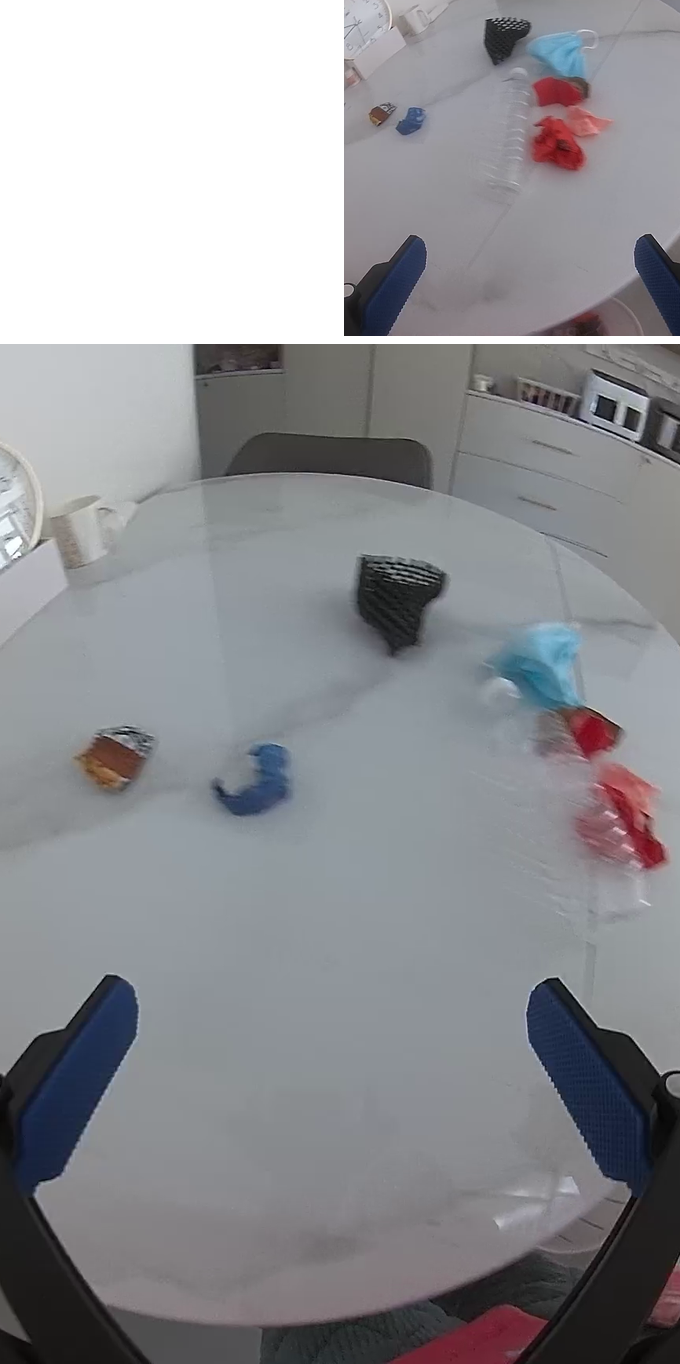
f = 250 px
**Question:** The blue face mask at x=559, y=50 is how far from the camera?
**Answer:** 377 mm

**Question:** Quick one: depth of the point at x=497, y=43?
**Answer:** 478 mm

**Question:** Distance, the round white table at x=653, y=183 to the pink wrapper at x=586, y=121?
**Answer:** 121 mm

